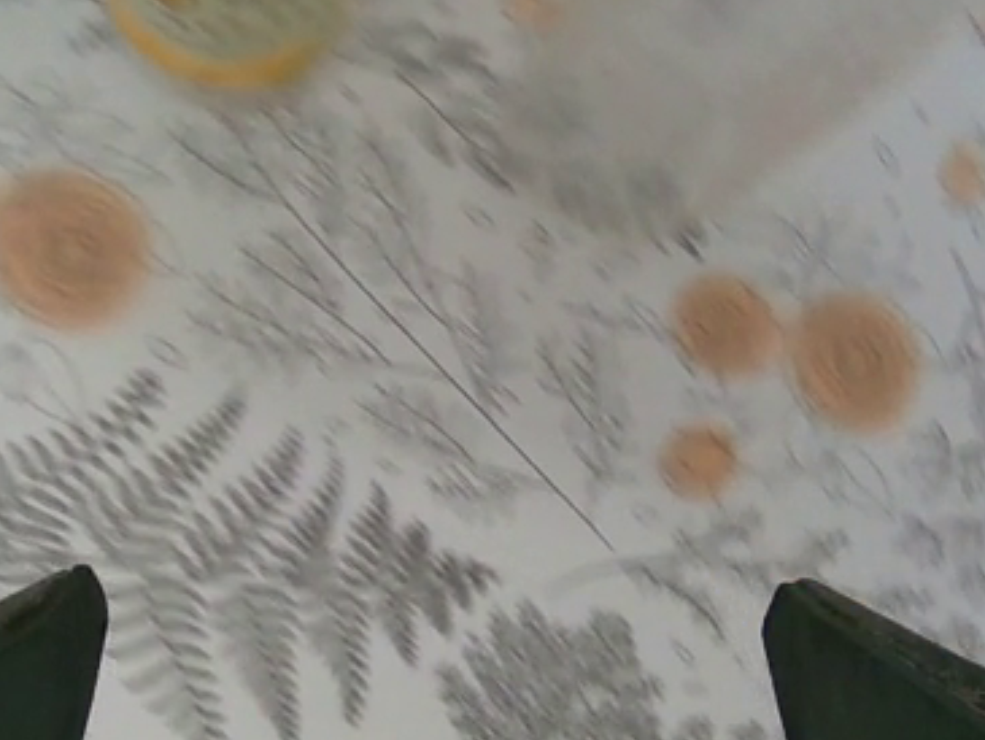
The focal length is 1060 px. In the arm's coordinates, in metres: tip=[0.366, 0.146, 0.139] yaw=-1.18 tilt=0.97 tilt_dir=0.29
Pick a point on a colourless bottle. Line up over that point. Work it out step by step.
Colourless bottle: at (738, 33)
Spot straight below the gripper: (365, 581)
Offset right in the image ≈ 0.104 m
Offset up in the image ≈ 0.155 m
Image right, in the arm's axes = (cos(yaw), sin(yaw)) = (cos(-1.18), sin(-1.18)) = (0.381, -0.925)
Image up, in the arm's axes = (-sin(yaw), cos(yaw)) = (0.925, 0.381)
Move = offset right · image right + offset up · image up = 0.104 · (0.381, -0.925) + 0.155 · (0.925, 0.381) = (0.183, -0.037) m
Target = tip + move = (0.366, 0.146) + (0.183, -0.037) = (0.549, 0.109) m
Length of the move = √(0.183² + (-0.037)²) = 0.187 m
Already lined up (within 0.02 m)? 0.187 ≥ 0.02, so no
